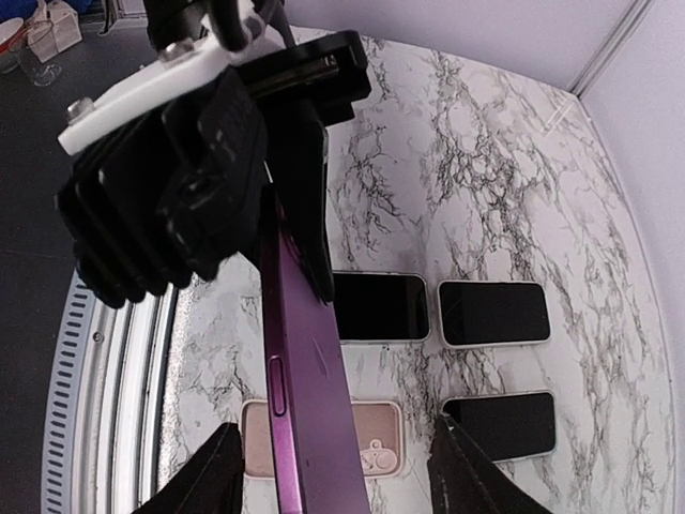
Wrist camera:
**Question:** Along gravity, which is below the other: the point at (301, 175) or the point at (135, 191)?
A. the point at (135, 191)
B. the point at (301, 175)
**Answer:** B

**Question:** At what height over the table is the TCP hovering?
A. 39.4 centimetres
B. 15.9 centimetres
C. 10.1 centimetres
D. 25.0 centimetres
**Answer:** D

